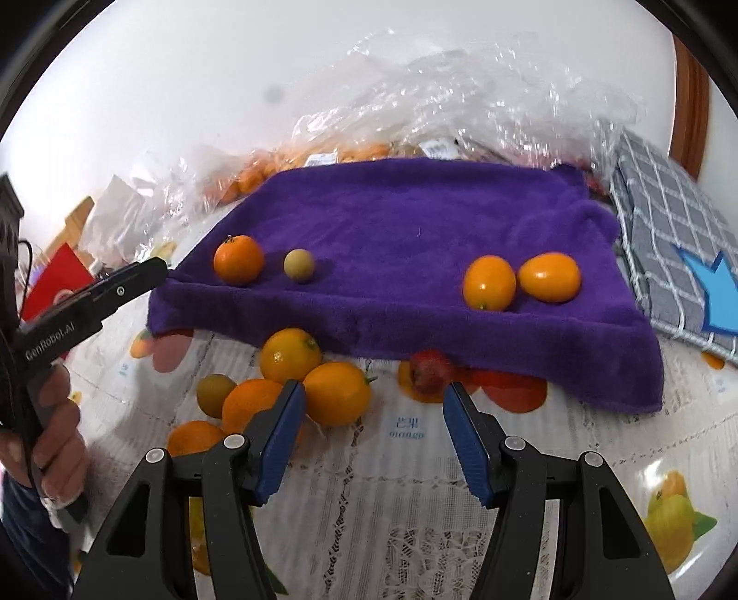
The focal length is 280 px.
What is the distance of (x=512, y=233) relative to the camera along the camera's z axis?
21.0 cm

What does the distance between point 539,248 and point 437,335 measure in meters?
0.125

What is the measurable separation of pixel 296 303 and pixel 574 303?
0.166 metres

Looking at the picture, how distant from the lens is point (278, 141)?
0.410 m

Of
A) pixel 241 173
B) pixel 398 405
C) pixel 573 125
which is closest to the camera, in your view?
pixel 398 405

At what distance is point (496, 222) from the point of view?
0.224 metres

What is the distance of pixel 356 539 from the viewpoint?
0.316ft

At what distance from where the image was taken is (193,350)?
0.612 ft

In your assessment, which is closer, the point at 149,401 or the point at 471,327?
the point at 471,327

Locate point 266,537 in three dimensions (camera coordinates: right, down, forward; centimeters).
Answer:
(-5.2, 10.8, 9.8)

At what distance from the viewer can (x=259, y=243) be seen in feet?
0.850

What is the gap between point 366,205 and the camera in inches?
10.85

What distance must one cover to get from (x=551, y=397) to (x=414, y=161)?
0.256 m

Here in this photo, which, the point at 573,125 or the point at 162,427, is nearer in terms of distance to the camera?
the point at 162,427

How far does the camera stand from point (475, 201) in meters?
0.251

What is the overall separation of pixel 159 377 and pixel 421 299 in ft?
0.674

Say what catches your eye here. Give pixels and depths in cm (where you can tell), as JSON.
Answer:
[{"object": "purple towel", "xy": [415, 207], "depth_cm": 25.8}, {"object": "blue star", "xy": [721, 296]}, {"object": "small yellowish fruit", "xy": [299, 265], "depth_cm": 19.6}, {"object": "red fruit", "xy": [428, 369], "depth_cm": 13.1}, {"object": "mandarin", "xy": [239, 259], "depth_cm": 20.0}, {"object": "greenish fruit", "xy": [216, 394], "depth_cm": 13.5}]

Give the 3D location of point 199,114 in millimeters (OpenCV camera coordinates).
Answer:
(-340, -387, 375)
